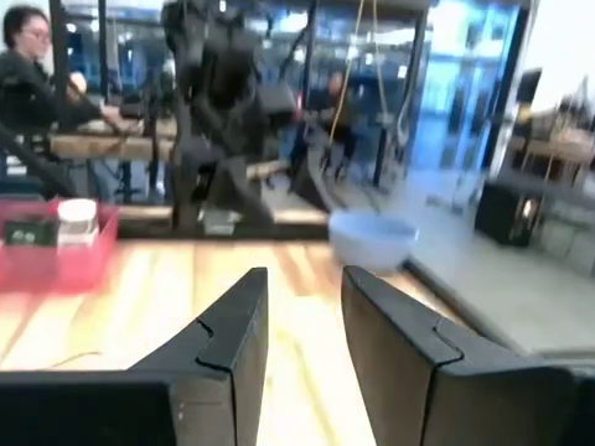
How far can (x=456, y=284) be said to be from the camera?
2.66m

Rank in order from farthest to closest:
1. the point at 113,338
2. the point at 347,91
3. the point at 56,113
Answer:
the point at 347,91, the point at 56,113, the point at 113,338

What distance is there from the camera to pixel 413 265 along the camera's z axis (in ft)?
2.22

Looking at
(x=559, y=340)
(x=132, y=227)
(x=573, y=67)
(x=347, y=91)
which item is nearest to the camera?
(x=132, y=227)

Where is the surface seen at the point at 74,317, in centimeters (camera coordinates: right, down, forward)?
(-26.3, 11.2, 46.1)

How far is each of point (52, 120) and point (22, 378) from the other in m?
2.06

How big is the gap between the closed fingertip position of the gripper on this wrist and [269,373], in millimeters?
334

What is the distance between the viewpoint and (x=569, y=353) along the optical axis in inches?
80.80

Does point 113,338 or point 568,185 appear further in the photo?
point 568,185

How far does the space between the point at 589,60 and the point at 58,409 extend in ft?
15.20

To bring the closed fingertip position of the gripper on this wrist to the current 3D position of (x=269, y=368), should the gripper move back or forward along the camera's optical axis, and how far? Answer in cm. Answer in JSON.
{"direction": "forward", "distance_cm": 31.2}

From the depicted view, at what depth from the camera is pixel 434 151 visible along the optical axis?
16.794 ft

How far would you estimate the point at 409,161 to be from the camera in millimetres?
5156

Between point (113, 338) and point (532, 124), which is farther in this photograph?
point (532, 124)

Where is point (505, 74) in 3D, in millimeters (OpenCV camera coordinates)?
(2321, -1662, 4652)

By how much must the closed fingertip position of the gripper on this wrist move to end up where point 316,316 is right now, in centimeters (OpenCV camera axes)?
(2.0, 10.3, 41.7)

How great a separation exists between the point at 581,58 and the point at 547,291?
90.74 inches

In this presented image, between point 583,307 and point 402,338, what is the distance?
3040mm

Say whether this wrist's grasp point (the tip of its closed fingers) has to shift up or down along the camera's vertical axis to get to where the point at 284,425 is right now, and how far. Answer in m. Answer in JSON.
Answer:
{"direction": "down", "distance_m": 0.159}

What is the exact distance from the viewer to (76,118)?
168.0cm

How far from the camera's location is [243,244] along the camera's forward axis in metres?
0.73

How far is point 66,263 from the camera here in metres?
0.49

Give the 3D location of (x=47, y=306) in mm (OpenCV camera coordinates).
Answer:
(-307, 103, 476)

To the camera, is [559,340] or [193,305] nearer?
[193,305]

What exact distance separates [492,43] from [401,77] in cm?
104.4

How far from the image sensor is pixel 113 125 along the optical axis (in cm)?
172.6

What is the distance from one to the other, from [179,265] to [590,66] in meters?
4.29
